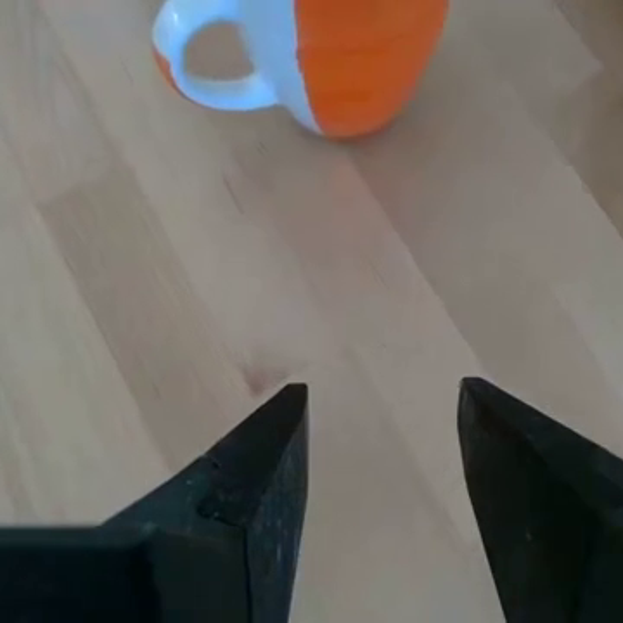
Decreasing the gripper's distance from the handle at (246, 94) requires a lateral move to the left.
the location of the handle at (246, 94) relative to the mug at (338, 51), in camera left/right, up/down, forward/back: 3.6 cm to the left, 0.2 cm down and 3.2 cm forward
